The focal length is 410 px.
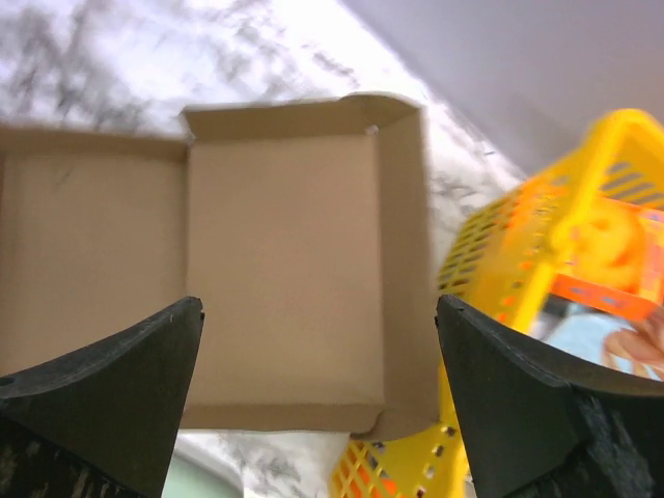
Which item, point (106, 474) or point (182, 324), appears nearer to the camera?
point (106, 474)

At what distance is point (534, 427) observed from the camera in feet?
0.25

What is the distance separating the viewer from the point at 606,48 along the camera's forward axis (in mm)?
386

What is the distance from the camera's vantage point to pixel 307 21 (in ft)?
1.73

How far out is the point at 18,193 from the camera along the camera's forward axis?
0.41 m

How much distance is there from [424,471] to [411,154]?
0.816 feet

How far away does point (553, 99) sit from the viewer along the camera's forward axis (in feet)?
1.53

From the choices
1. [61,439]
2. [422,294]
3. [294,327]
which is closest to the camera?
[61,439]

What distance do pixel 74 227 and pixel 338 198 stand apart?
277mm

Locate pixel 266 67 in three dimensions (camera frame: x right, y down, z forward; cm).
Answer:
(-8.5, -22.7, 50.2)

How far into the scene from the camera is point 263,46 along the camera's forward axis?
50.5 cm

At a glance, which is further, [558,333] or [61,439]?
[558,333]

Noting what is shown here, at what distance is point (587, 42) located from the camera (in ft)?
1.28

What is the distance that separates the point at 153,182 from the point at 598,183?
0.42 m

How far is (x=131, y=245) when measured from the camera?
43.2cm

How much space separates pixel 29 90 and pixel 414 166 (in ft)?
1.34

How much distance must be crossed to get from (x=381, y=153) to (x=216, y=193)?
0.16 m

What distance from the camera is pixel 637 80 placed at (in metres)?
0.39

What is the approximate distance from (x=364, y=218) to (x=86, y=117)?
0.32m

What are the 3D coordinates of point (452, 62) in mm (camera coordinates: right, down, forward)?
(151, -241, 517)

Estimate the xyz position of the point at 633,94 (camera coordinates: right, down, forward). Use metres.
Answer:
(0.301, -0.157, 0.405)

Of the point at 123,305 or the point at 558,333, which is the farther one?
the point at 123,305

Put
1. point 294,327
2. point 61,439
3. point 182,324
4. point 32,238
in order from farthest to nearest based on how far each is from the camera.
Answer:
point 32,238
point 294,327
point 182,324
point 61,439
